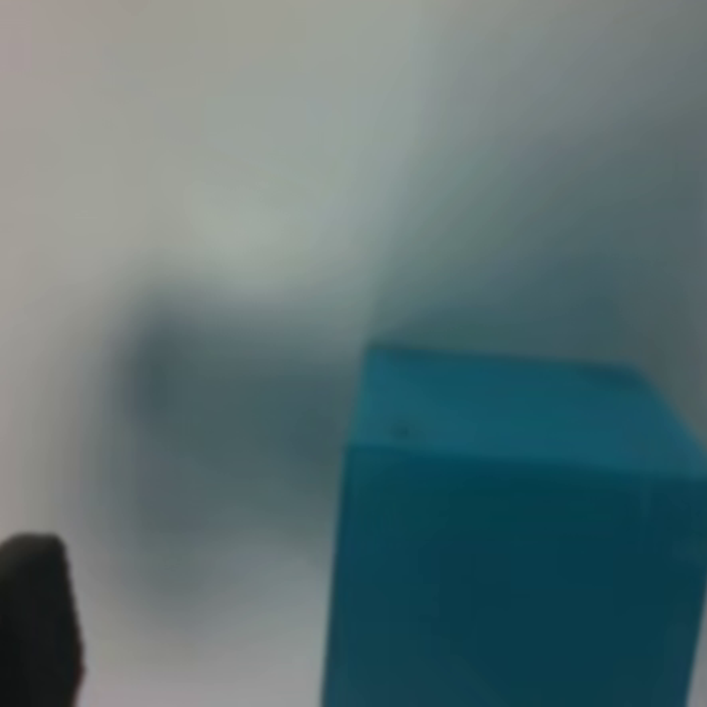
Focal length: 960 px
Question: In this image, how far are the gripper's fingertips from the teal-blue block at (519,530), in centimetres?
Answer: 2.2cm

